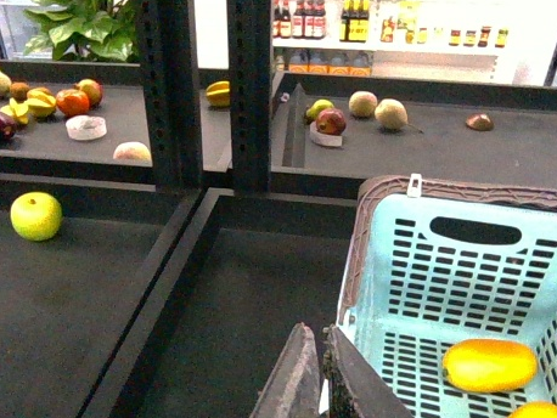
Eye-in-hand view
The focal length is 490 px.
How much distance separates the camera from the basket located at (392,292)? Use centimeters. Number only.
65.4
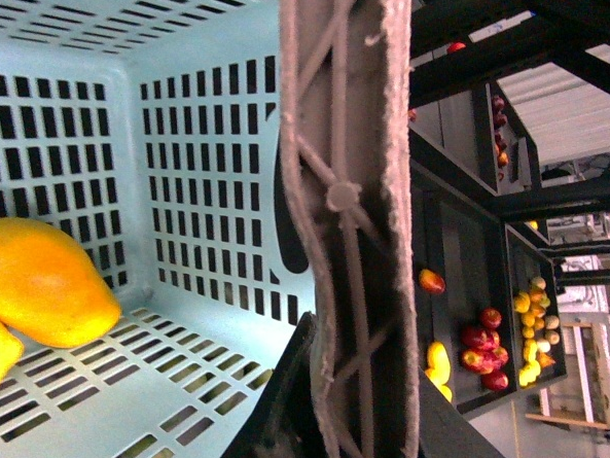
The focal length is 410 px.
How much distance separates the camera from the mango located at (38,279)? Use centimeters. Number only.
23.9
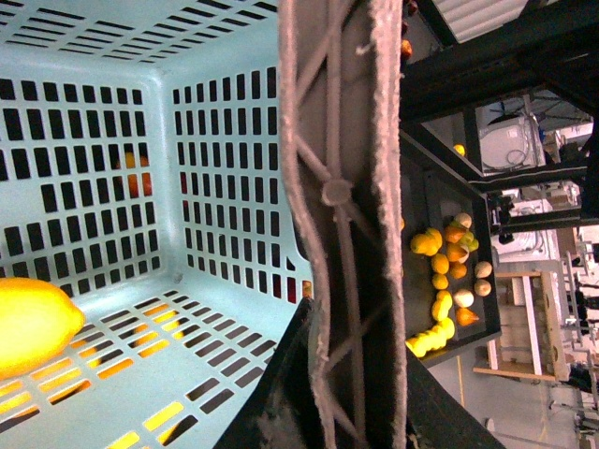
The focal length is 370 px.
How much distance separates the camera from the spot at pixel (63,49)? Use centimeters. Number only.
24.8
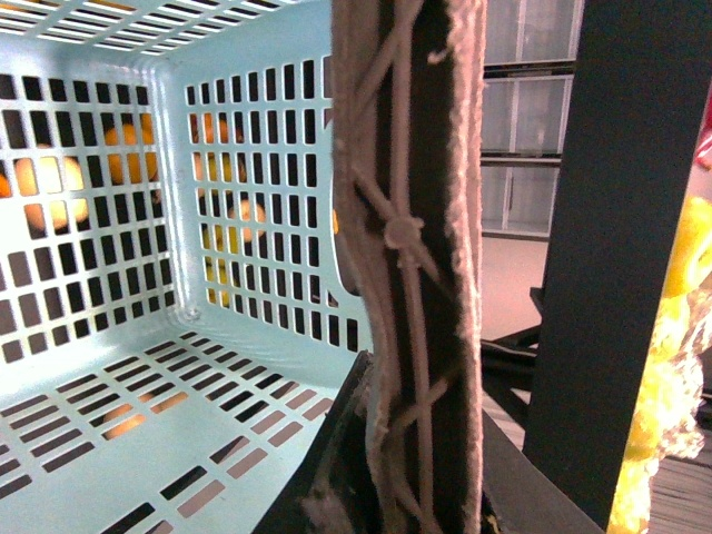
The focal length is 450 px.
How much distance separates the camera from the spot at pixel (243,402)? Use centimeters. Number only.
29.5
